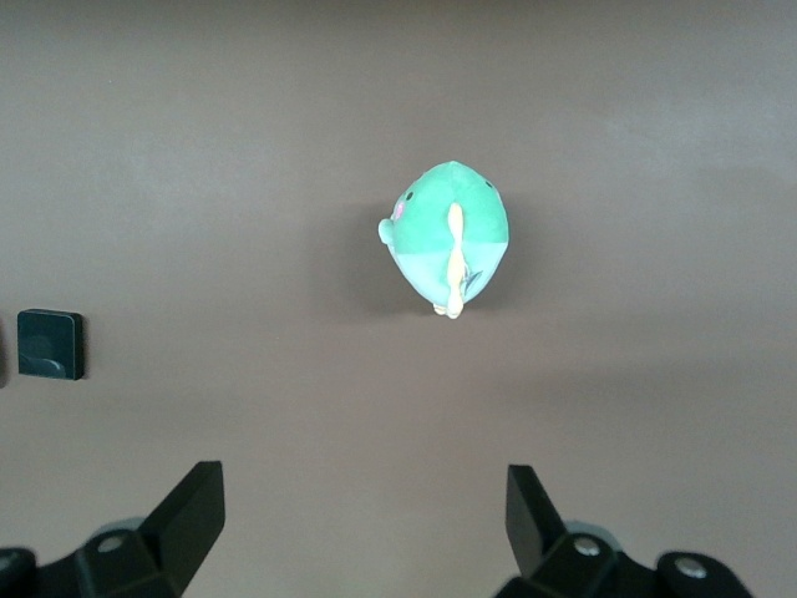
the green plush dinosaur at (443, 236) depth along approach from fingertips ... 10 inches.
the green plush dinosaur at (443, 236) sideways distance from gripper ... 2 inches to the right.
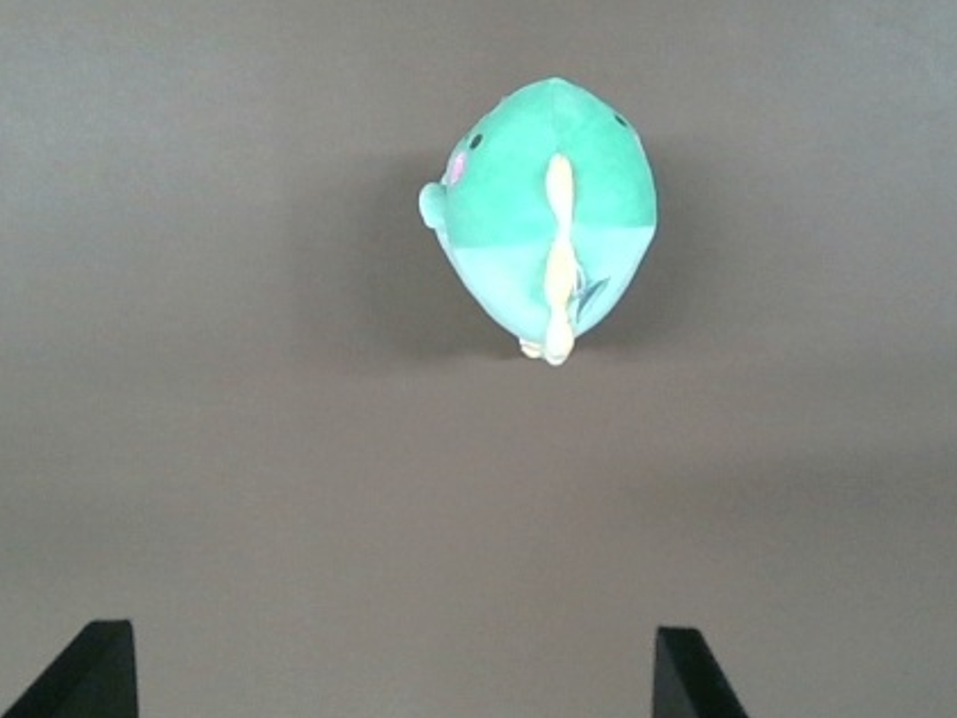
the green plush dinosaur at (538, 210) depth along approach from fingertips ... 10 inches.
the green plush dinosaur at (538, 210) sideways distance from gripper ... 2 inches to the right.
